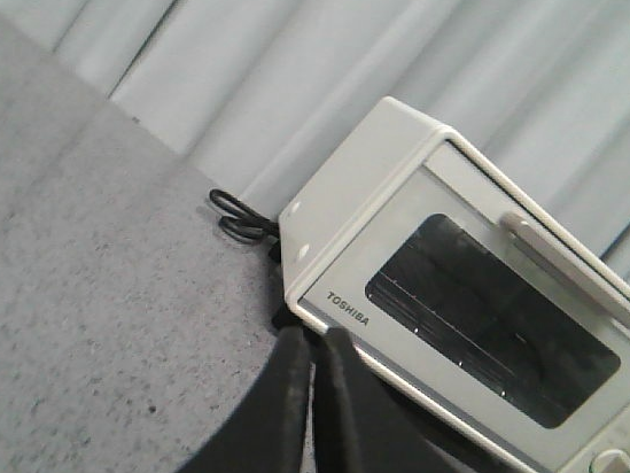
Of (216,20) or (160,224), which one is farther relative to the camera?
(216,20)

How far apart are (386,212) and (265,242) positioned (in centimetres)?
24.1

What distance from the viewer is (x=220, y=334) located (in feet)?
1.30

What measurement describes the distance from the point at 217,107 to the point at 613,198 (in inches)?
20.55

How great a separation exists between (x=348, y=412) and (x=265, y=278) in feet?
1.54

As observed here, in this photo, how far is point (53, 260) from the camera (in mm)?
324

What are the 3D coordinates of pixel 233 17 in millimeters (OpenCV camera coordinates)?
(-91, -244, 622)

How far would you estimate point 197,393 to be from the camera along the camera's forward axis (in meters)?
0.33

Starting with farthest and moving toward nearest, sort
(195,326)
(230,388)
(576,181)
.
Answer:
(576,181)
(195,326)
(230,388)

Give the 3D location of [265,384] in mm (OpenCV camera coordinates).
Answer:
(-8, 23, 89)

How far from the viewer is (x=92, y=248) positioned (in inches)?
14.34

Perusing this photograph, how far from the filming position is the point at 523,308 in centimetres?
46.1

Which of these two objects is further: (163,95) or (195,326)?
(163,95)

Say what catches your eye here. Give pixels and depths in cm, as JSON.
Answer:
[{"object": "table", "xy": [76, 299], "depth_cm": 31.2}]

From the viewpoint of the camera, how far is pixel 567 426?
1.640 ft

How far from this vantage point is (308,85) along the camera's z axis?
2.122 feet

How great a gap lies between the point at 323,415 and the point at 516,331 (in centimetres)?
41.4

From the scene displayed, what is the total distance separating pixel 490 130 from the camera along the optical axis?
0.69 m
